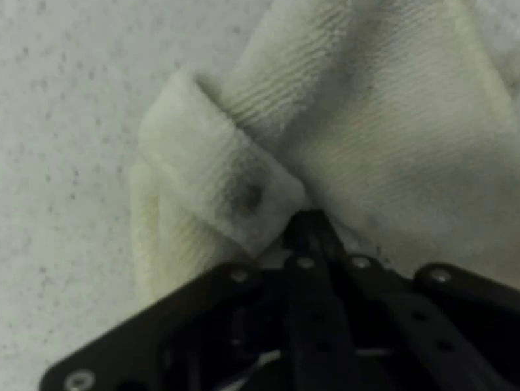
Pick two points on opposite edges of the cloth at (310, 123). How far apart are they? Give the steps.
Physical size ≈ 12.5 cm
Opposite edges: (141, 123), (515, 123)
Size in pixels = 515 − 141 = 374 px
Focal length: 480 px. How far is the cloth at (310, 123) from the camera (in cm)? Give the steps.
Depth = focal length × physical size ÷ size in pixels = 480 × 12.5 ÷ 374 = 16.0 cm
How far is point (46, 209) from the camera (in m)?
0.170
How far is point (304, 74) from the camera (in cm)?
14.4
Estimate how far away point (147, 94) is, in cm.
15.6
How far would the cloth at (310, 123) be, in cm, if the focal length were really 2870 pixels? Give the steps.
Depth = focal length × physical size ÷ size in pixels = 2870 × 12.5 ÷ 374 = 95.9 cm
